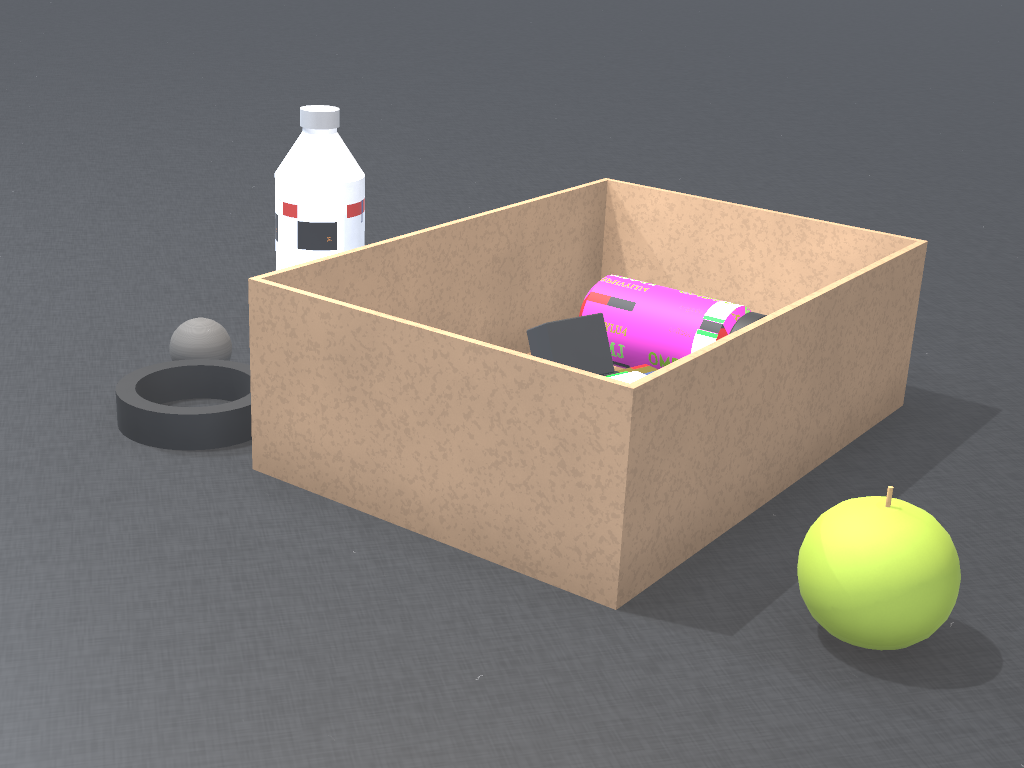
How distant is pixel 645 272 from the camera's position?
110.8 centimetres

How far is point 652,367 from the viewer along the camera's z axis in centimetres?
97.5

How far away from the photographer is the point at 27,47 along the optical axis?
2.423m

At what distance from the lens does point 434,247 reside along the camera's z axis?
0.950m

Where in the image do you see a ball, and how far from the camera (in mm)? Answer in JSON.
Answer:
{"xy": [200, 341], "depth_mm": 978}

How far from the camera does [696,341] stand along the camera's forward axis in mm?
951

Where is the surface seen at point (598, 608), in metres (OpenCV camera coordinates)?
(0.044, 0.114, 0.726)

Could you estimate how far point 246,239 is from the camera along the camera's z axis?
53.12 inches

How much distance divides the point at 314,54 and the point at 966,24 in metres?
1.730

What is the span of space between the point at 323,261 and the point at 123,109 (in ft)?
3.889

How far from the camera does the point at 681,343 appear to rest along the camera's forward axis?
0.957 metres

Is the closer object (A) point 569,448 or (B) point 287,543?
(A) point 569,448

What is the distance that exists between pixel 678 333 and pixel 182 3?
2451mm

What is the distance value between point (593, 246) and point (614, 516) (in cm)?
43.9

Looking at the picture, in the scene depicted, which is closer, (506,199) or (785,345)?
(785,345)

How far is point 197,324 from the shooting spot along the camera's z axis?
985 mm

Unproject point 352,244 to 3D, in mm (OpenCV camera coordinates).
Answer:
(-123, -107, 1100)

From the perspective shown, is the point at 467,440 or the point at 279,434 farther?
the point at 279,434
